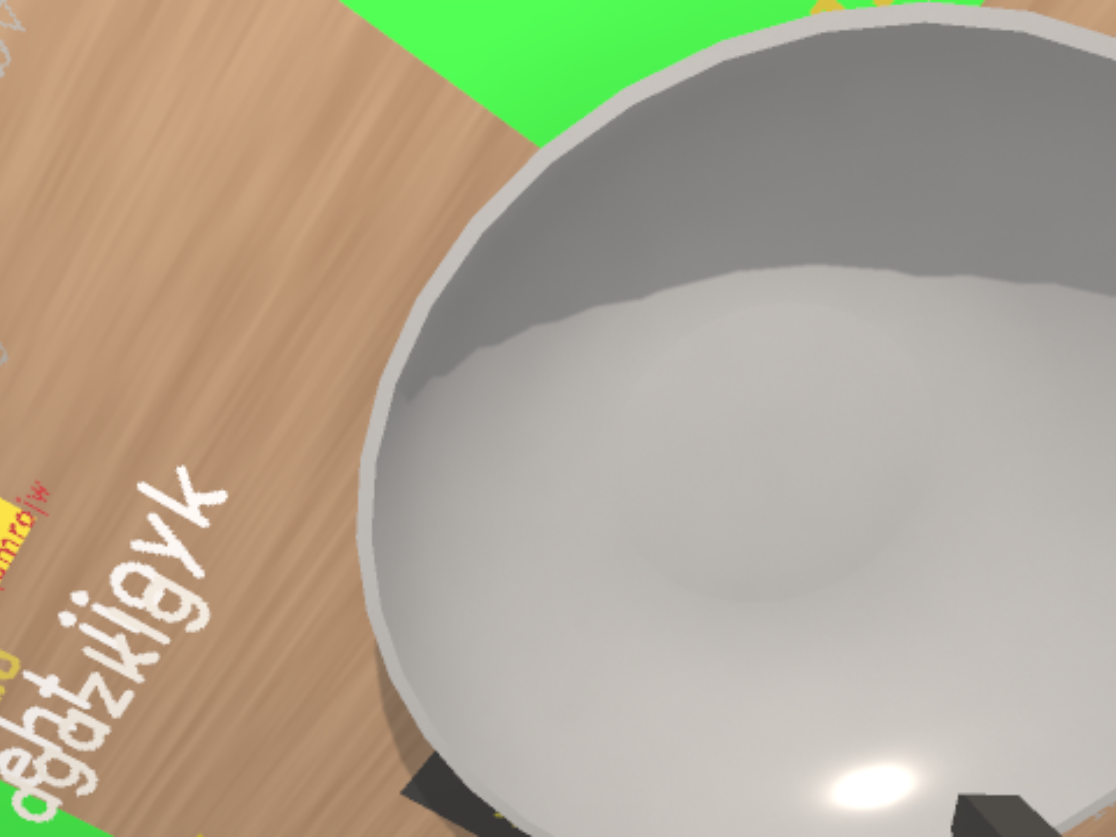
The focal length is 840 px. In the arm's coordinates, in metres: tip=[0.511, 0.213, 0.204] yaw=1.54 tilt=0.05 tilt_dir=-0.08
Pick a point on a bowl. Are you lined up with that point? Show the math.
Bowl: pixel (812, 442)
Going straight down, the gripper lands at: (467, 428)
Gap right in the image ≈ 0.082 m
Gap up in the image ≈ -0.006 m
Image right, in the arm's axes = (cos(yaw), sin(yaw)) = (cos(1.54), sin(1.54)) = (0.031, 1.000)
Image up, in the arm's axes = (-sin(yaw), cos(yaw)) = (-1.000, 0.031)
Move = gap right · image right + gap up · image up = 0.082 · (0.031, 1.000) + (-0.006) · (-1.000, 0.031) = (0.009, 0.082) m
New position = tip + move = (0.511, 0.213) + (0.009, 0.082) = (0.520, 0.295) m
Distance to move = √(0.009² + 0.082²) = 0.082 m
Lined up (within 0.02 m)? 0.082 ≥ 0.02, so no
